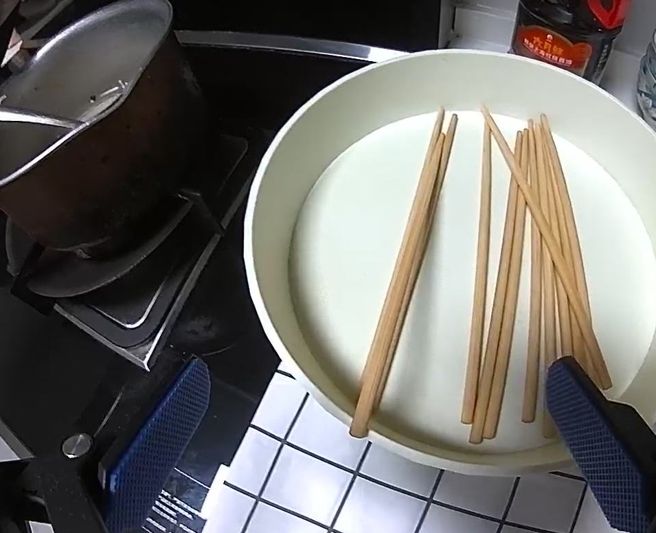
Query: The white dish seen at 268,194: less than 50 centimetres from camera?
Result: yes
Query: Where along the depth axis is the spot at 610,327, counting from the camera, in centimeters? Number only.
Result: 23
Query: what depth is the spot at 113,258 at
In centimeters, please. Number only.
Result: 28
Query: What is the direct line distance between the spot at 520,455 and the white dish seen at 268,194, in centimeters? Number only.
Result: 20
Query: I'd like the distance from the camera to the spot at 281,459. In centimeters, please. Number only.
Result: 23
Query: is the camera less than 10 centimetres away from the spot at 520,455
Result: no
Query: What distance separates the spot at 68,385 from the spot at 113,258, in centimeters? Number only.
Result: 12
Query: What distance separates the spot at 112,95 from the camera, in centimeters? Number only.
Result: 33
